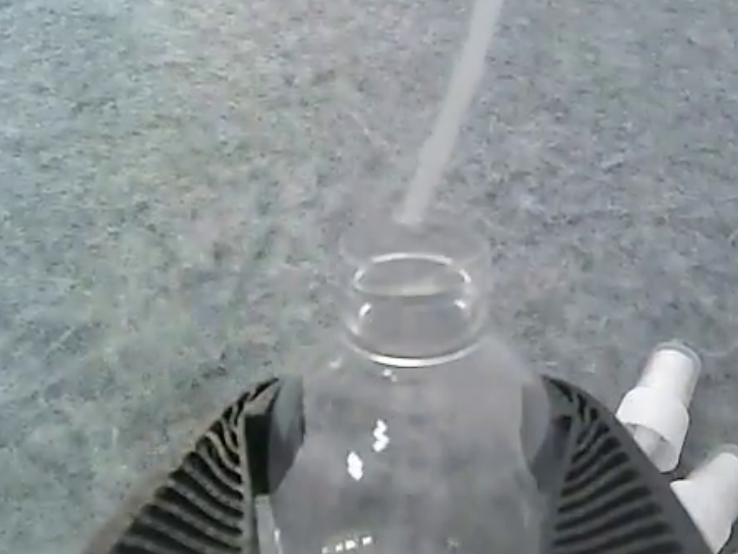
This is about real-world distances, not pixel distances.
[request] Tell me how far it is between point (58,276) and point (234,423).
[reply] The distance is about 18.5 centimeters.
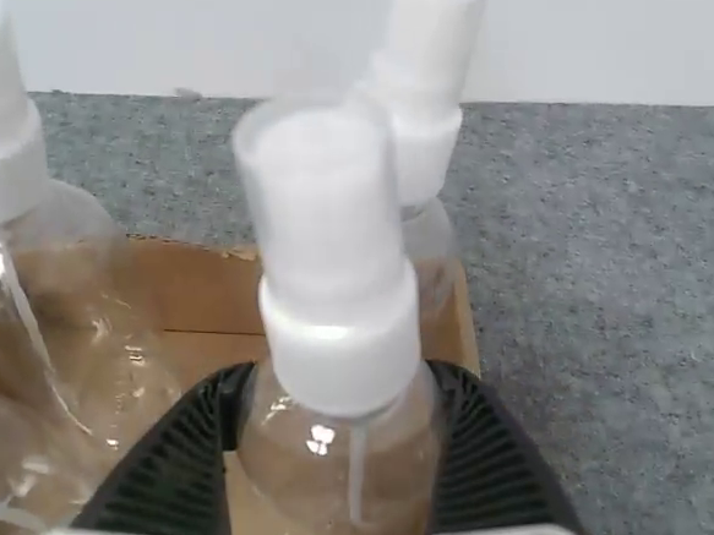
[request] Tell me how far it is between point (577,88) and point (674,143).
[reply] The distance is about 6.5 centimeters.
